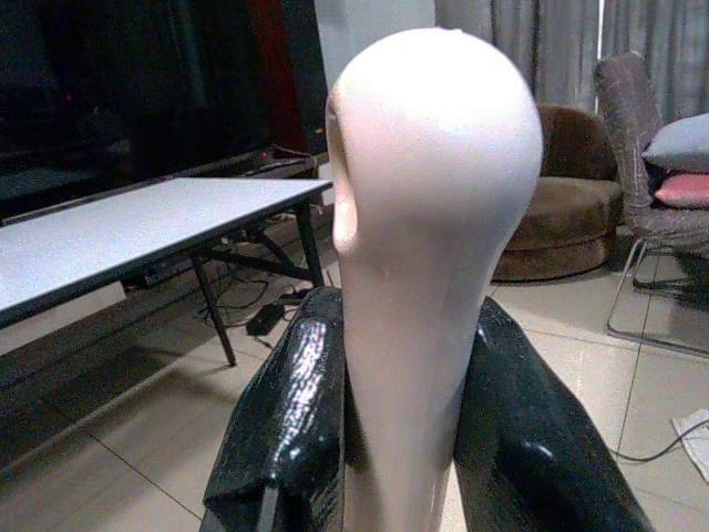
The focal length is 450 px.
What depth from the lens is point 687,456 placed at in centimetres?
99.0

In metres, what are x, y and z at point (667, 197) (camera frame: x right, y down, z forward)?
(0.853, -0.182, 1.235)

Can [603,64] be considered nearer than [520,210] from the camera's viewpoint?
No

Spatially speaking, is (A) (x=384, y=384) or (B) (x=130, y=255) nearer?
(A) (x=384, y=384)

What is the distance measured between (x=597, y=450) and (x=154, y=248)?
2.720 feet

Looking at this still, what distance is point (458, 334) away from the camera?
63 mm

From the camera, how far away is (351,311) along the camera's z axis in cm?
6.5

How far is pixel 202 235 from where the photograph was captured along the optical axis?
843 mm

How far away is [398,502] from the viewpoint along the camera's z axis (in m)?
0.08

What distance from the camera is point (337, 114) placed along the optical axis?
6.4 centimetres

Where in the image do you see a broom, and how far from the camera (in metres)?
(427, 245), 0.057 metres

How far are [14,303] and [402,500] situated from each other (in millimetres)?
775

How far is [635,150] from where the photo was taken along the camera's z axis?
122.7 centimetres

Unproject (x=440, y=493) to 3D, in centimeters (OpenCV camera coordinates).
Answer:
(1.7, 4.7, 9.2)

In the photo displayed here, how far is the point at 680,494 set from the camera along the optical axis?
3.029 ft

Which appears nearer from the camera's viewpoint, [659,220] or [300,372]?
[300,372]
